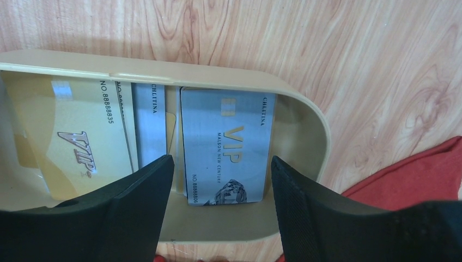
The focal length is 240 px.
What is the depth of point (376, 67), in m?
0.151
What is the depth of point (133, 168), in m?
0.149
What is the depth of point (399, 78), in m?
0.156
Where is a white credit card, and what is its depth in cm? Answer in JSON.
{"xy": [226, 114], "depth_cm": 14.0}
